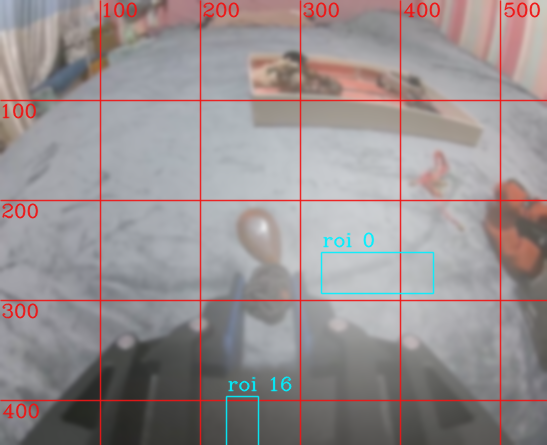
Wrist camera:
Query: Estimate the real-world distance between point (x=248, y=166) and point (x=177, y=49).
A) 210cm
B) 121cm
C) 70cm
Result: C
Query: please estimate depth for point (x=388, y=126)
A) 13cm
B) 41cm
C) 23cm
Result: C
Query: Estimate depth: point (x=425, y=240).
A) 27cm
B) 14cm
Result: B
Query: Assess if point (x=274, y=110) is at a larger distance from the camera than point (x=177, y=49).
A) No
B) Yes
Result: A
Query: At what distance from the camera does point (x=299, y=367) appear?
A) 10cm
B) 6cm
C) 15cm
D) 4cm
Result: A
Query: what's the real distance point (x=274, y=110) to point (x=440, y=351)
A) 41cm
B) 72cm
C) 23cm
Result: C
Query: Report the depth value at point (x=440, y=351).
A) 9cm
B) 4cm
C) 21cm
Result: A
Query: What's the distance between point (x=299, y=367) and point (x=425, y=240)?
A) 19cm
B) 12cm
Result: B
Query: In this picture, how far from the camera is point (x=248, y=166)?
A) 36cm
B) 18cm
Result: B
